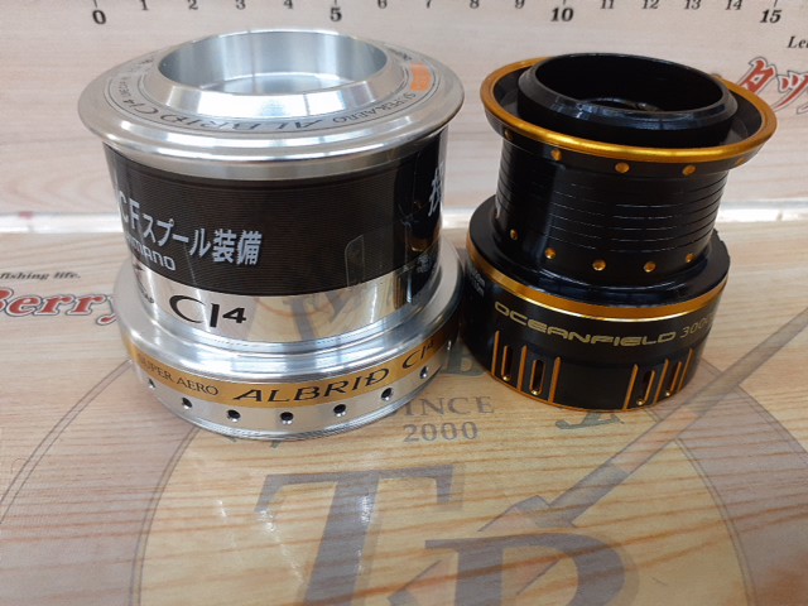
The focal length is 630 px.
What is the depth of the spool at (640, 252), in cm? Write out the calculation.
Edges: (621, 55), (621, 410)
True span ≈ 6.9 cm
Span in the image = 410 − 55 = 355 px
Distance = focal length × true span / span in the image = 630 × 6.9 / 355 = 12.2 cm
